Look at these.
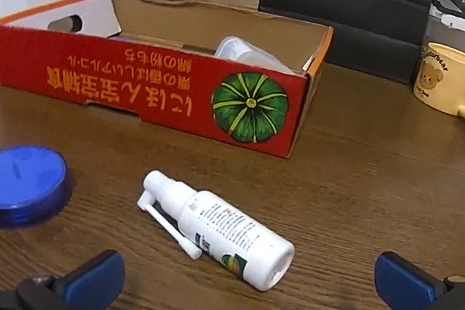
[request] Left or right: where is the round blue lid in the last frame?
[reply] left
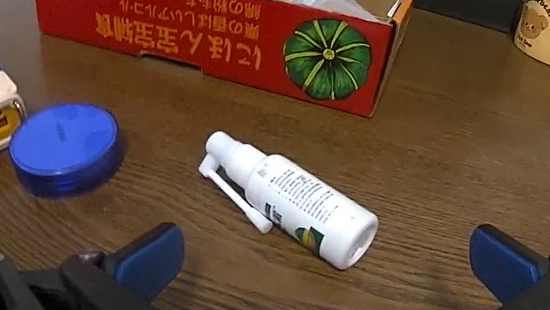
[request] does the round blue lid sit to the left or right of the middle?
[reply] left
